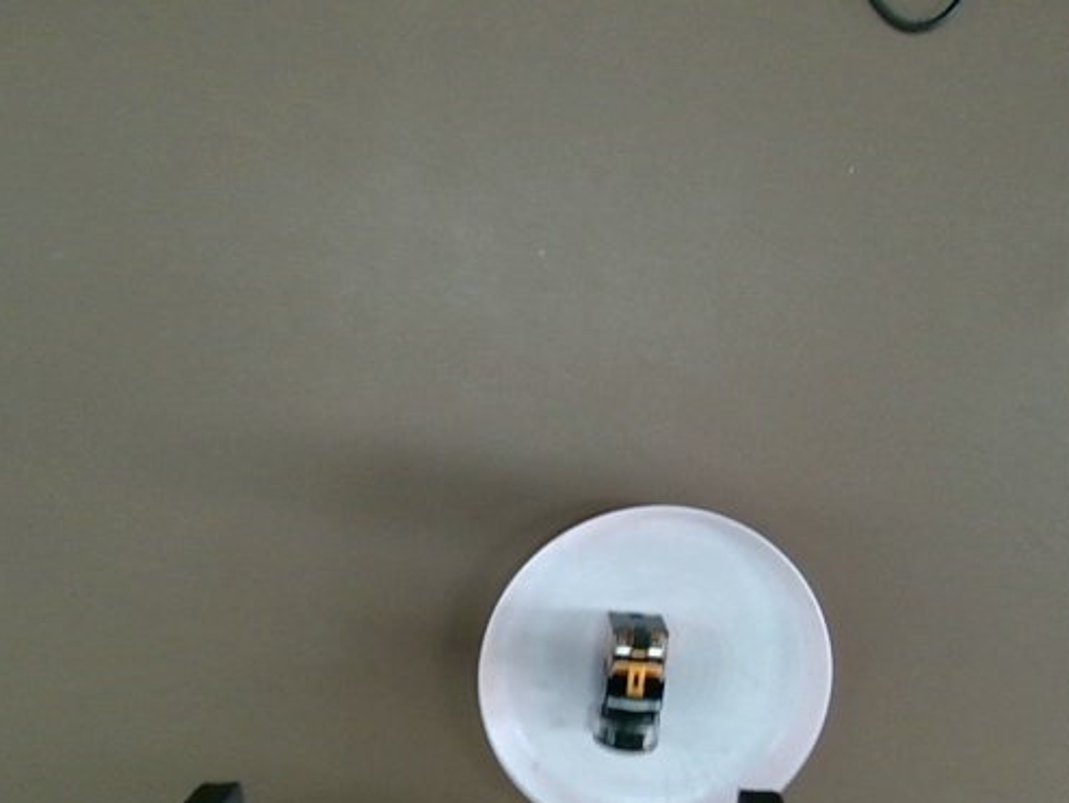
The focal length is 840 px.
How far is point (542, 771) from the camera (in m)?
0.45
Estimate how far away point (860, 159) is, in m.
0.41
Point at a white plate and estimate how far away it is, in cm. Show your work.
Position in the image: (747, 695)
Opposite edges: (479, 675), (829, 675)
Apparent size = 829 - 479 = 350 px
Actual size ≈ 18.6 cm
Distance = focal length × actual size / apparent size = 840 × 18.6 / 350 = 44.6 cm
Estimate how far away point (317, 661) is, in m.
0.45
